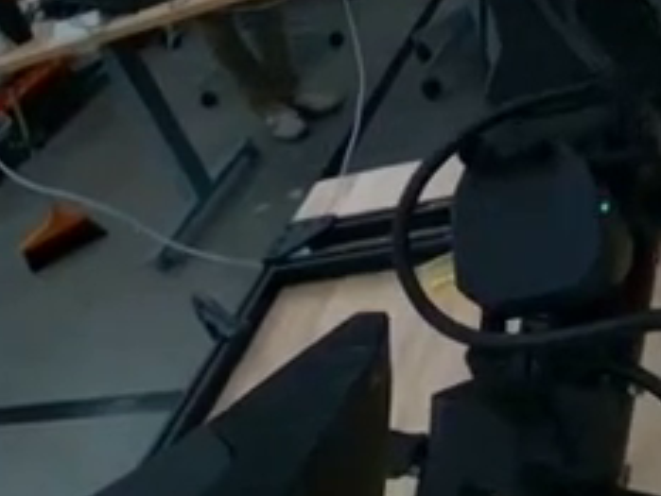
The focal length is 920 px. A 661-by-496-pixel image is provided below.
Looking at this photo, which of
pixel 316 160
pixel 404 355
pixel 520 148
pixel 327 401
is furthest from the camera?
pixel 316 160

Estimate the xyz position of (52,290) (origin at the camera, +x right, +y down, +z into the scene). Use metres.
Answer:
(-0.915, 0.139, 3.245)

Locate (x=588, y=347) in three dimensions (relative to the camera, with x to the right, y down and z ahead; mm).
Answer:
(101, 39, 350)

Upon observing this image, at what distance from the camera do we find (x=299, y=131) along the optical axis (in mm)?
3423

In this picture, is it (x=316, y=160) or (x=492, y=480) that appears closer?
(x=492, y=480)

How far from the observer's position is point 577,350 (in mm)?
347

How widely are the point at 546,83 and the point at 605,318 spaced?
11.5 cm

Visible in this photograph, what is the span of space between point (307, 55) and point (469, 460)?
3.812 m

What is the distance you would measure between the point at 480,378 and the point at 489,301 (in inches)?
1.48

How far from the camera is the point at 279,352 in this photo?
0.788 m

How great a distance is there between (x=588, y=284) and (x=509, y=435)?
6.7cm

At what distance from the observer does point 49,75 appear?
4.779 m

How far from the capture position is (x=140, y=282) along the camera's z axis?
302.9cm

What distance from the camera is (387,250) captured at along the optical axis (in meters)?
0.819

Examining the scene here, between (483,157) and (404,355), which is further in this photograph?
(404,355)

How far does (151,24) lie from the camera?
7.879ft

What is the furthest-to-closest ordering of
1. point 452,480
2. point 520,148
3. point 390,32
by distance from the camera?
1. point 390,32
2. point 452,480
3. point 520,148

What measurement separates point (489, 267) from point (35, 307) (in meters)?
3.046

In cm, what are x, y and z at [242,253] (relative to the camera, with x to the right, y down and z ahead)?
(-25.5, 1.5, 285.3)

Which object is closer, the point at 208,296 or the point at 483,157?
the point at 483,157

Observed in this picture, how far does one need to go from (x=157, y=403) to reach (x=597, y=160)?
2.160 m

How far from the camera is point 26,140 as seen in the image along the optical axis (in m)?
4.434

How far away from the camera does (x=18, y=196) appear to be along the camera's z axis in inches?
165.97
